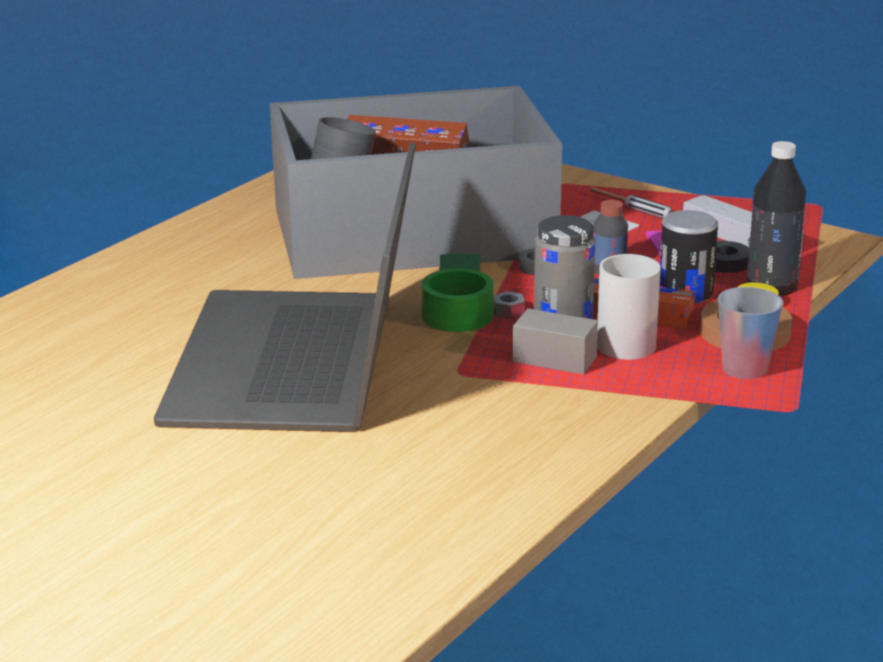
the mug at pixel 628,306 width estimate: 0.07m
the mug at pixel 628,306 span: 0.13m
more distant of the mug at pixel 628,306 / the screwdriver: The screwdriver
the bottle at pixel 610,232 → the mug at pixel 628,306 length: 0.25m
